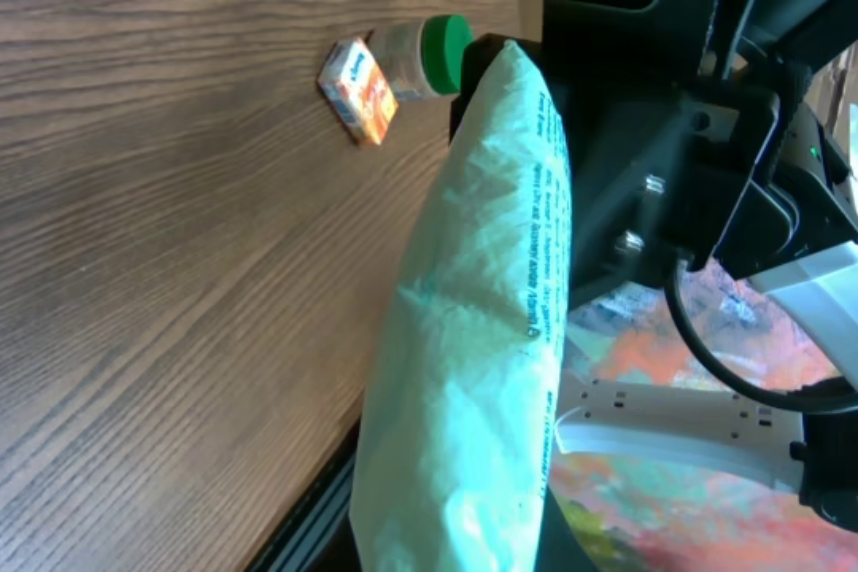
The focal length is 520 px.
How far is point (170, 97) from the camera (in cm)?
30.4
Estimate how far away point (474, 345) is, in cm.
7.1
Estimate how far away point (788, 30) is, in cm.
19.1
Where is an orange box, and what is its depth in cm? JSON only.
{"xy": [351, 80], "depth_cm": 41.3}
